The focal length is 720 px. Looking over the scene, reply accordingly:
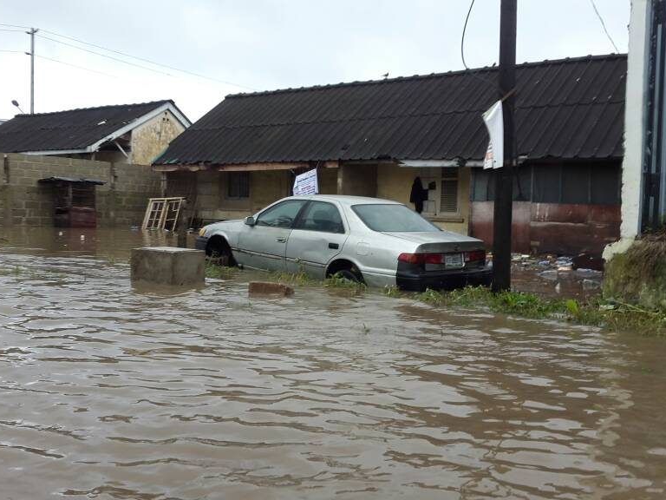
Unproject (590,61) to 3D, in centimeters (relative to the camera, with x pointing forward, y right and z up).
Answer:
(1678, 596, 436)

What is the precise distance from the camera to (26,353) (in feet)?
16.3

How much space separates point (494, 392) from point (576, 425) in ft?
2.18

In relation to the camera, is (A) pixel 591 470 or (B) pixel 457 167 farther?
(B) pixel 457 167

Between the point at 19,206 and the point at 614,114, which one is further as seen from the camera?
the point at 19,206

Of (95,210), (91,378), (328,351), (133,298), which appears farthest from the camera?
(95,210)

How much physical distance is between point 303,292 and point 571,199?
8.03 meters

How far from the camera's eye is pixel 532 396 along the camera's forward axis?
428cm

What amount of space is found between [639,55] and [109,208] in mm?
17835

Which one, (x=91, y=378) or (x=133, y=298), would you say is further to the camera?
(x=133, y=298)

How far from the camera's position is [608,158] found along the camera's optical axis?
13.4m

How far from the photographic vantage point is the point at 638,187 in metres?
7.43

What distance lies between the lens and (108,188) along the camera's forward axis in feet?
72.8

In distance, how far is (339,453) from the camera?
10.8ft

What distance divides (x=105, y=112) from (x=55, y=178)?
30.6ft

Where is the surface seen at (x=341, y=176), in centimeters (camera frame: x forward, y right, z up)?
(1827, 21, 186)

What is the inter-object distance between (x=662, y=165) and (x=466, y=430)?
5.07m

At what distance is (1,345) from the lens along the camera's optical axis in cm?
520

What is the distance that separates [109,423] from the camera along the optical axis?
3.60 m

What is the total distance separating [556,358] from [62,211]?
1808cm

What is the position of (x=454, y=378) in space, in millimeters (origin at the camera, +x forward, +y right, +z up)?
(4656, 784, -823)

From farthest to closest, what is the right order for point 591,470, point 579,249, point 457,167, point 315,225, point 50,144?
point 50,144 > point 457,167 > point 579,249 > point 315,225 > point 591,470

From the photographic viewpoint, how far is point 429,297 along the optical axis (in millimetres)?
7801
